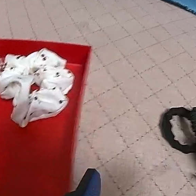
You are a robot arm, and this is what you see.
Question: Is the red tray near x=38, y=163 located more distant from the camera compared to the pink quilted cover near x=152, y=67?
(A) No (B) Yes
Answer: (A) No

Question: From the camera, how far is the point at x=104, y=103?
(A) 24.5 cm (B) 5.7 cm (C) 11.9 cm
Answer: (A) 24.5 cm

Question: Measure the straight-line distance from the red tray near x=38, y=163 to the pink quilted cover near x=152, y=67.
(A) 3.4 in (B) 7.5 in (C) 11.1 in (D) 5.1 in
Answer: (B) 7.5 in

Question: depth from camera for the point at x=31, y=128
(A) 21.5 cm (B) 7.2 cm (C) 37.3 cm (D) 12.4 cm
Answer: (A) 21.5 cm

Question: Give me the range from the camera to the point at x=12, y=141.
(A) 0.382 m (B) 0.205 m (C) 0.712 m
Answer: (B) 0.205 m

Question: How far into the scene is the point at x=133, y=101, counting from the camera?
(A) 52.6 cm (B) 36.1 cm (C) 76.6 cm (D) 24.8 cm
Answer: (D) 24.8 cm

